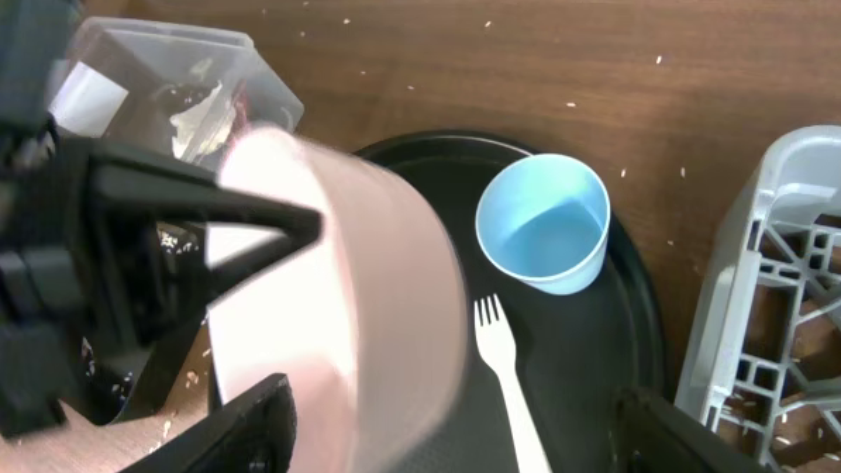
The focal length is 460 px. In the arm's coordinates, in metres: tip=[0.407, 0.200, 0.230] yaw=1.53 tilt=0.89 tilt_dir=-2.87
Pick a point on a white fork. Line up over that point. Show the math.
White fork: pixel (495, 338)
Where the gripper would land: (571, 420)
Gap right in the image ≈ -0.046 m
Gap up in the image ≈ 0.053 m
Image right, in the arm's axes = (cos(yaw), sin(yaw)) = (cos(1.53), sin(1.53)) = (0.041, 0.999)
Image up, in the arm's axes = (-sin(yaw), cos(yaw)) = (-0.999, 0.041)
Move = gap right × image right + gap up × image up = -0.046 × (0.041, 0.999) + 0.053 × (-0.999, 0.041) = (-0.055, -0.044) m
Goal = tip + move = (0.407, 0.200) + (-0.055, -0.044) = (0.352, 0.156) m
Length of the move = √((-0.055)² + (-0.044)²) = 0.070 m
Lined up before the move (within 0.02 m)? 0.070 ≥ 0.02, so no
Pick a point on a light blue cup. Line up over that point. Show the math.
Light blue cup: pixel (541, 218)
Where the gripper would land: (571, 420)
Gap right in the image ≈ -0.003 m
Gap up in the image ≈ 0.127 m
Image right, in the arm's axes = (cos(yaw), sin(yaw)) = (cos(1.53), sin(1.53)) = (0.041, 0.999)
Image up, in the arm's axes = (-sin(yaw), cos(yaw)) = (-0.999, 0.041)
Move = gap right × image right + gap up × image up = -0.003 × (0.041, 0.999) + 0.127 × (-0.999, 0.041) = (-0.127, 0.002) m
Goal = tip + move = (0.407, 0.200) + (-0.127, 0.002) = (0.280, 0.202) m
Length of the move = √((-0.127)² + 0.002²) = 0.127 m
Lined up before the move (within 0.02 m)? 0.127 ≥ 0.02, so no
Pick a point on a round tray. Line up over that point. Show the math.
Round tray: pixel (588, 339)
Where the gripper would land: (571, 420)
Gap right in the image ≈ 0.016 m
Gap up in the image ≈ 0.050 m
Image right, in the arm's axes = (cos(yaw), sin(yaw)) = (cos(1.53), sin(1.53)) = (0.041, 0.999)
Image up, in the arm's axes = (-sin(yaw), cos(yaw)) = (-0.999, 0.041)
Move = gap right × image right + gap up × image up = 0.016 × (0.041, 0.999) + 0.050 × (-0.999, 0.041) = (-0.049, 0.018) m
Goal = tip + move = (0.407, 0.200) + (-0.049, 0.018) = (0.358, 0.218) m
Length of the move = √((-0.049)² + 0.018²) = 0.052 m
Lined up before the move (within 0.02 m)? 0.052 ≥ 0.02, so no
